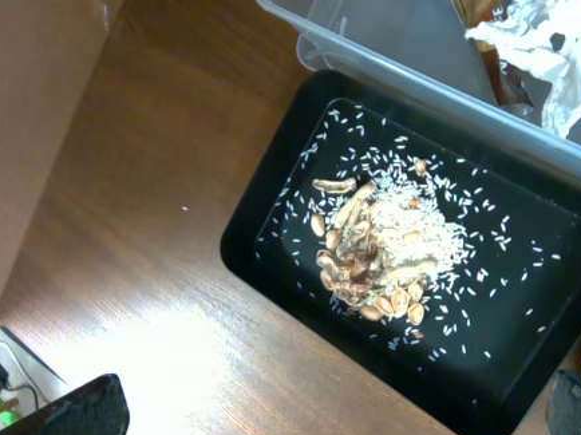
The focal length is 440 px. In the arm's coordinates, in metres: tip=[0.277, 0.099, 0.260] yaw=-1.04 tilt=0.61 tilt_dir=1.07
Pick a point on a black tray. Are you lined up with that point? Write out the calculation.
Black tray: pixel (475, 387)
Spot straight below the gripper: (452, 302)
Error right in the image ≈ 0.017 m
Error up in the image ≈ -0.066 m
Image right, in the arm's axes = (cos(yaw), sin(yaw)) = (cos(-1.04), sin(-1.04)) = (0.506, -0.862)
Image up, in the arm's axes = (-sin(yaw), cos(yaw)) = (0.862, 0.506)
Move = error right × image right + error up × image up = 0.017 × (0.506, -0.862) + (-0.066) × (0.862, 0.506) = (-0.048, -0.048) m
Goal = tip + move = (0.277, 0.099) + (-0.048, -0.048) = (0.229, 0.051) m
Distance to move = √((-0.048)² + (-0.048)²) = 0.068 m
Lined up (within 0.02 m)? 0.068 ≥ 0.02, so no
